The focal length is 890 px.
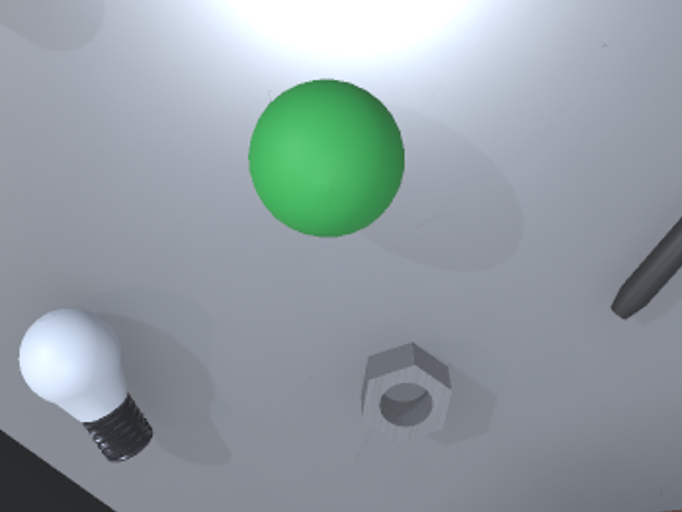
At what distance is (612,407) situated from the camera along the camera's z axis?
28.5 cm

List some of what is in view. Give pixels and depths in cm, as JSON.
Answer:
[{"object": "bulb", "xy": [85, 378], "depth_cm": 25.1}, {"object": "ball", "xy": [327, 159], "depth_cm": 20.9}, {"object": "plug", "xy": [681, 243], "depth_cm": 25.0}, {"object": "nut", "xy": [405, 413], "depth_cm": 27.9}]

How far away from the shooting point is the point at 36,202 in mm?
257

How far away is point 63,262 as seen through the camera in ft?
0.87

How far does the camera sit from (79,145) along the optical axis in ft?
0.82

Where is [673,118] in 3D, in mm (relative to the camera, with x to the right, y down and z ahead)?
(91, -38, 244)

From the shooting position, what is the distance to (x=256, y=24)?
235mm

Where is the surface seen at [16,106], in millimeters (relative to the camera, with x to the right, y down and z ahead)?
(-88, -40, 245)

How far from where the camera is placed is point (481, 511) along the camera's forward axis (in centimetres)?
30.5

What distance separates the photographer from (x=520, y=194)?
254 mm

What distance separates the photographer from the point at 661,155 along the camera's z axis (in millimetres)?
248
